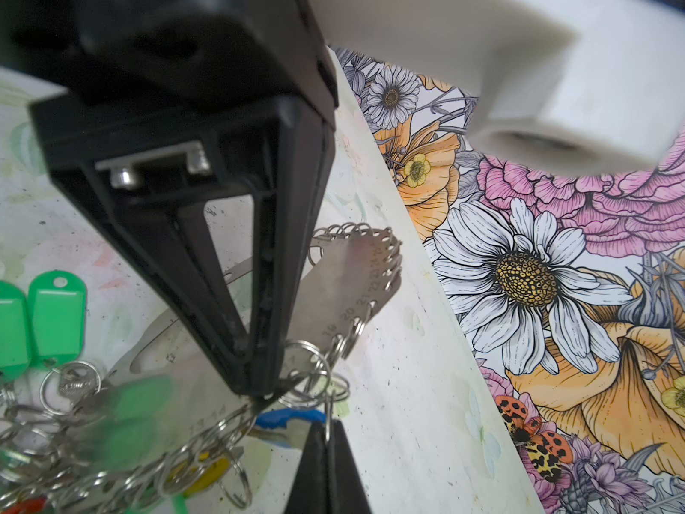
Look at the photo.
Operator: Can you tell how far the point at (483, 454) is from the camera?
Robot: It's about 42.4cm away.
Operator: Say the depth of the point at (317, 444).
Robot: The camera is 7.4cm from the point at (317, 444).
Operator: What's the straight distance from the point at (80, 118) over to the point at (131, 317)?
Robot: They're about 13.7cm apart.
